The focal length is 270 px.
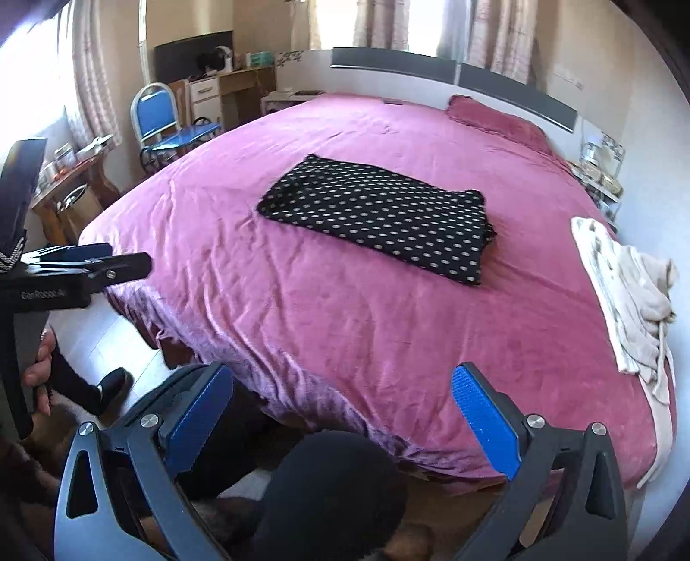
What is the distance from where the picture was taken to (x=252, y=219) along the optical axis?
0.49 m

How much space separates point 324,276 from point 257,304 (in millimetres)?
107

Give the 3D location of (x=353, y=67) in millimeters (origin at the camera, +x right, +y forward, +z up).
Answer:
(96, 1500, 1701)

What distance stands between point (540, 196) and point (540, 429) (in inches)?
35.68

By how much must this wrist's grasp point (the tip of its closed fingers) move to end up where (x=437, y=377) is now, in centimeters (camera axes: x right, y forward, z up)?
(11.5, 16.8, -6.7)

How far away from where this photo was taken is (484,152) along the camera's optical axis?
86.8 centimetres

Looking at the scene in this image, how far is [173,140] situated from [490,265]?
1.68m

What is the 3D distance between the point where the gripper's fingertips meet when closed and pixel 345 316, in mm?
221

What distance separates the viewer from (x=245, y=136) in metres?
0.87

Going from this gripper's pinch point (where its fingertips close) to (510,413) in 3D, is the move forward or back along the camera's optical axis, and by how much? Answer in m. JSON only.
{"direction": "back", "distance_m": 0.058}

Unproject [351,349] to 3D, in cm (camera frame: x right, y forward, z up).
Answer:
(1.2, 32.1, -7.1)

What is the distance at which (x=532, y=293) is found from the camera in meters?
0.38

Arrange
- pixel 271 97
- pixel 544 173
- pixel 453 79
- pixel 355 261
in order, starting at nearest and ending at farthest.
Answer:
pixel 355 261 < pixel 544 173 < pixel 453 79 < pixel 271 97

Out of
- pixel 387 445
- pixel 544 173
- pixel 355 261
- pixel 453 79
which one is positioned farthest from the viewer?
pixel 453 79

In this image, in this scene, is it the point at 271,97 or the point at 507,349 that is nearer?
the point at 507,349

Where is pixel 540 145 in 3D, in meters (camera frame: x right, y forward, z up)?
(1.211, 1.103, 0.888)

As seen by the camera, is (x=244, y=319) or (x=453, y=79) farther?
(x=453, y=79)

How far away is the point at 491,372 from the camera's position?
0.29m

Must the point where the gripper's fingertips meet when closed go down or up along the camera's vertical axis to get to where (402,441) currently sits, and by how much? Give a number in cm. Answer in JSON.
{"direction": "down", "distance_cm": 14.3}

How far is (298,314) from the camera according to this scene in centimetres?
35.2

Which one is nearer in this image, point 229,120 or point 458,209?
point 458,209

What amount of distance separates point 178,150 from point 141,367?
43.68 inches

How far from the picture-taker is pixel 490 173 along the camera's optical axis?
28.22 inches

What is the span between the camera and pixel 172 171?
690 mm

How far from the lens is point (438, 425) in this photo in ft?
0.88

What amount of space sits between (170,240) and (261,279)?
0.819 feet

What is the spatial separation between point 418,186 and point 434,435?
0.48 meters
